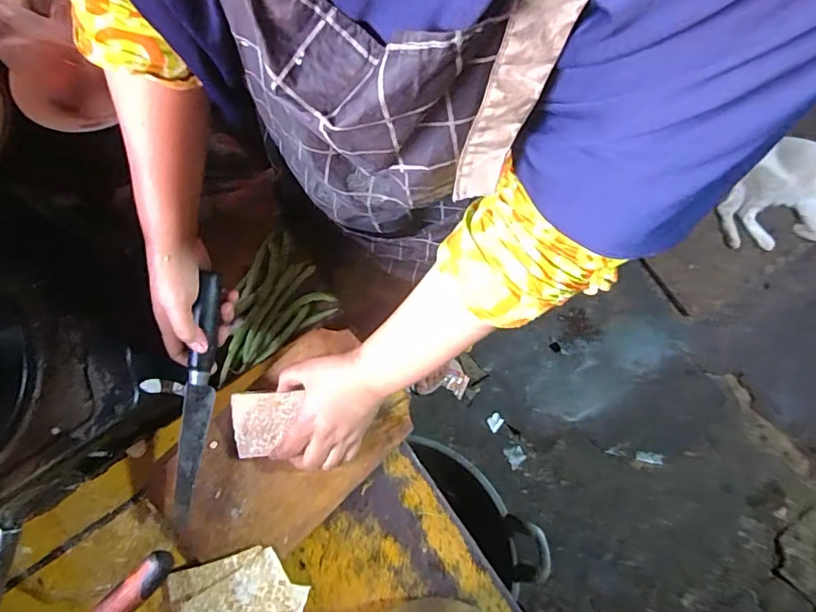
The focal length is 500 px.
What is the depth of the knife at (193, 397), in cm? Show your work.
Edges: (213, 271), (183, 522)
Actual size across the view ~ 24.6 cm
Size in pixels = sqrt((213 - 183)**2 + (522 - 271)**2) = 253 px
Depth = focal length * actual size / size in pixels = 500 * 24.6 / 253 = 48.6 cm
